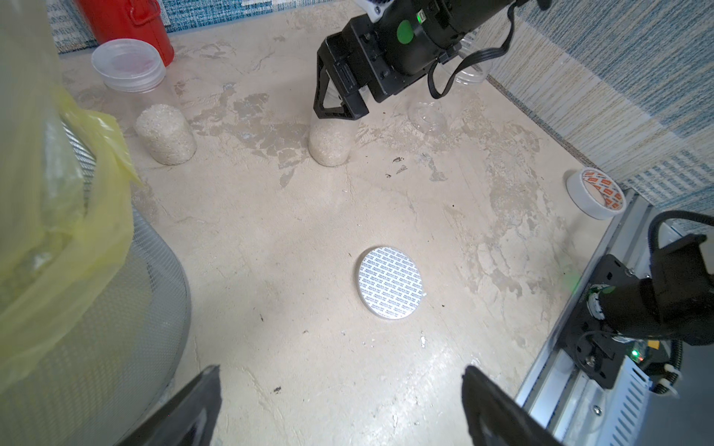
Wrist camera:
For the fingertips to be even with the small jar at (142, 78), the arm must advance 23 centimetres.
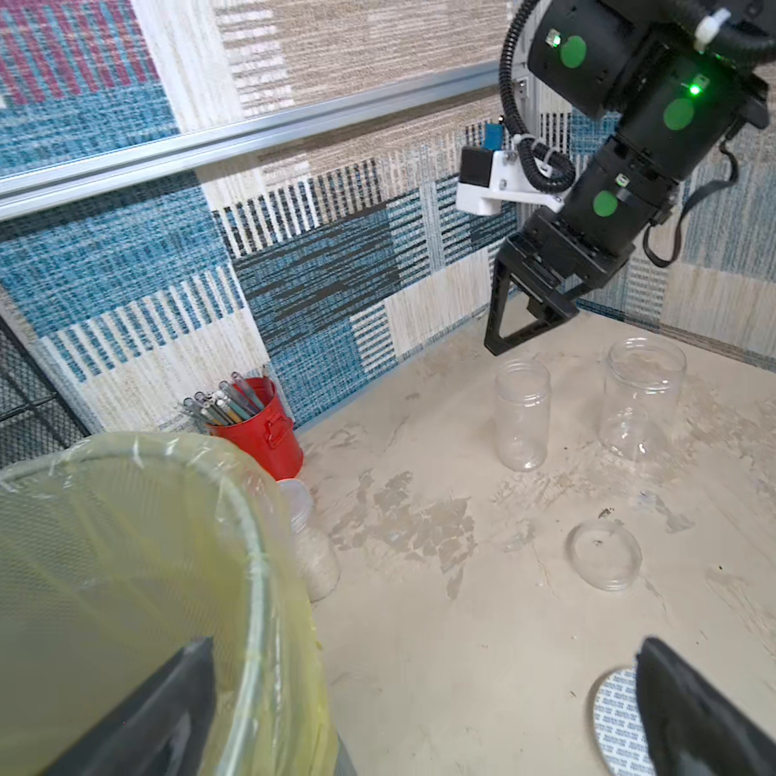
For the fingertips to be even with the jar at (324, 572), the arm must advance 25 centimetres.
